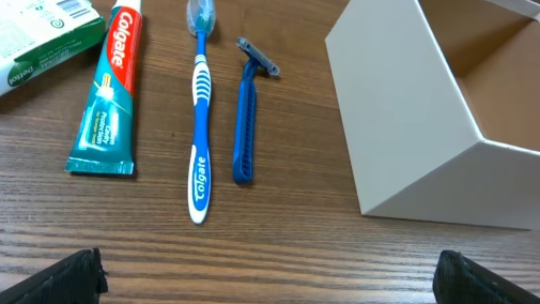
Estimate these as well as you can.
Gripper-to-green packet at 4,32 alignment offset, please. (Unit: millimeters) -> Left: 145 millimetres / up: 44 millimetres
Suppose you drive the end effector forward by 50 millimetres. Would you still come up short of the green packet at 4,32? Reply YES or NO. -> YES
